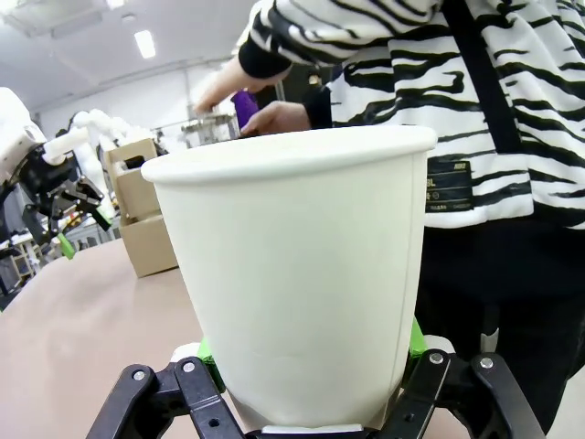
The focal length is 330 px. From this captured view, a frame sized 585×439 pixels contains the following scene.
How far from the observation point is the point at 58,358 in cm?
31.6

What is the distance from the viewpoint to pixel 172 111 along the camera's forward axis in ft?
18.694

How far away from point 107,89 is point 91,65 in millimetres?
1454

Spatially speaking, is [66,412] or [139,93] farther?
[139,93]

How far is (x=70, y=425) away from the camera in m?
0.212

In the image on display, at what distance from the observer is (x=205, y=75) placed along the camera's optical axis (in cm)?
572.5

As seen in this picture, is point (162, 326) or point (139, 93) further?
point (139, 93)

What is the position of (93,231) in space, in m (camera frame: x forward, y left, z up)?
(1.893, 1.290, -0.025)

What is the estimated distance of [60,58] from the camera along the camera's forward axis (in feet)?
10.024

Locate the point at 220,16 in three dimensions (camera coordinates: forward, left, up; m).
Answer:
(3.665, 0.938, 2.752)

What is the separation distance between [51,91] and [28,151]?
5759mm

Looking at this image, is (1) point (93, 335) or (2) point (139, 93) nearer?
(1) point (93, 335)

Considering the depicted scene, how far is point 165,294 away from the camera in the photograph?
0.442 meters

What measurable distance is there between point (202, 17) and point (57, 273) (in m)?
4.062

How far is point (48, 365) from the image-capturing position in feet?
0.988

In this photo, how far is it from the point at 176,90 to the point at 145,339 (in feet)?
20.583

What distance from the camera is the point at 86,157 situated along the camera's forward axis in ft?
6.153
